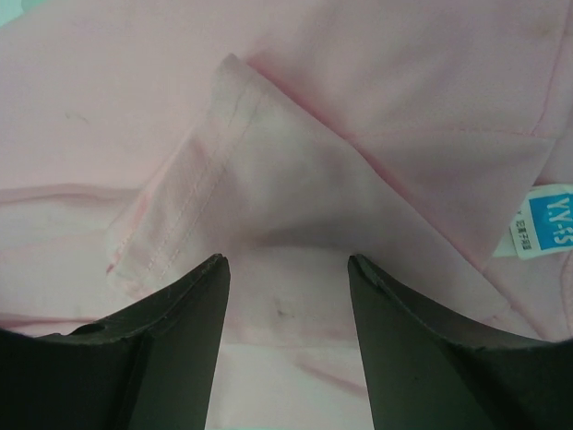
ok so point (437, 209) and point (479, 81), which one is further away from the camera in this shot
Answer in a sentence.
Answer: Point (437, 209), it's more distant.
Where along the depth axis is point (345, 303), counting from the camera? Tell me briefly.
Answer: Around 6.3 inches.
Is it more than 8 inches from the camera to point (322, 177)? (Y/N)
Answer: N
Could you estimate how far point (306, 32) is from the camera? Tell me briefly.
Answer: Approximately 4.9 inches.
If I'm looking through this camera, how far away is point (531, 209)? Tell me briefly.
Answer: 4.8 inches from the camera.
